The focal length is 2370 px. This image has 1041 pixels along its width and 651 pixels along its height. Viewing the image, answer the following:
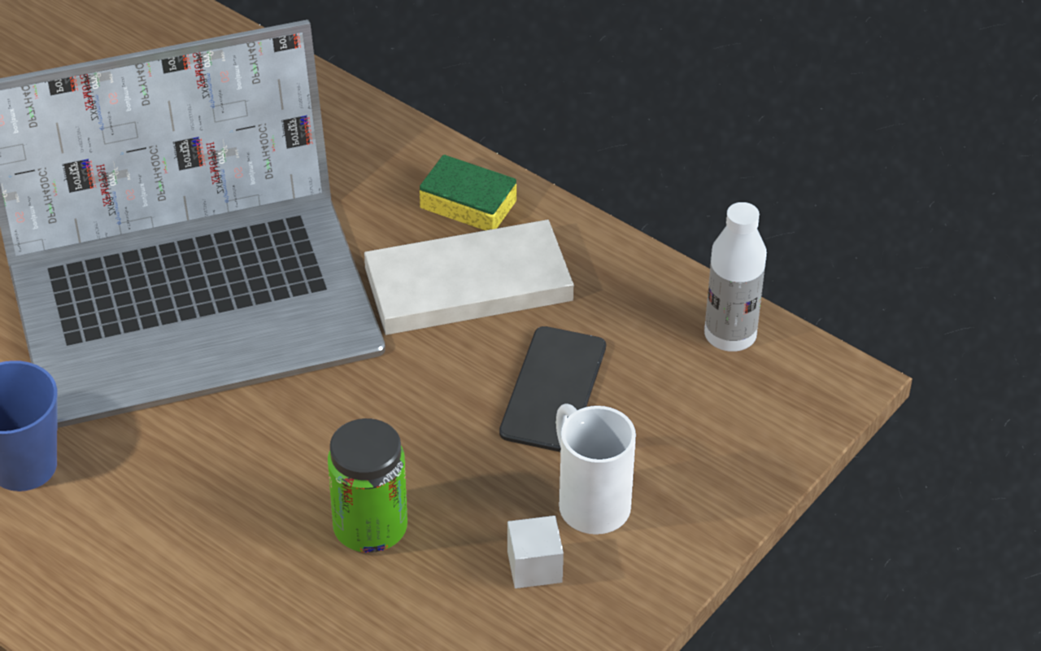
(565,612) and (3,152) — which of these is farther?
(3,152)

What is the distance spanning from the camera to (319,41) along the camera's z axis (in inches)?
161.63

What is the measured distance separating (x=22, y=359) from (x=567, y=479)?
57.1cm

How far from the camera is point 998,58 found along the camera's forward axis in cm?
408.9

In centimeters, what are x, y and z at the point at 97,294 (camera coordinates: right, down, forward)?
(-42.4, -3.1, 237.2)

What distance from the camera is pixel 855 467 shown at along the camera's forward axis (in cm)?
345.8

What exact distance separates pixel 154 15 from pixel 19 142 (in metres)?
0.409

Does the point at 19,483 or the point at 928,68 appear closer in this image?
the point at 19,483

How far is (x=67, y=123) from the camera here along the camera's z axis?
233.3 cm

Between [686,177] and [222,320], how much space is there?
1647 mm

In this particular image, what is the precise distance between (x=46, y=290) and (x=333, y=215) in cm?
30.3

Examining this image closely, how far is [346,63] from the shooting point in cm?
406.8

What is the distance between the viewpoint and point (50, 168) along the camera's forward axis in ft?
7.725

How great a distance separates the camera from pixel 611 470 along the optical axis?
2.122m

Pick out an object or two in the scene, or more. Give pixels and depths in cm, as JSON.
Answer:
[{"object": "cube", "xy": [535, 552], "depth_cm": 211.5}, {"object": "phone", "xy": [550, 385], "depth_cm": 229.9}]

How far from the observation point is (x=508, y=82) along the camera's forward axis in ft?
13.242

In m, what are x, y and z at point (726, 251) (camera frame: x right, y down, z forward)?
(0.196, -0.070, 2.258)
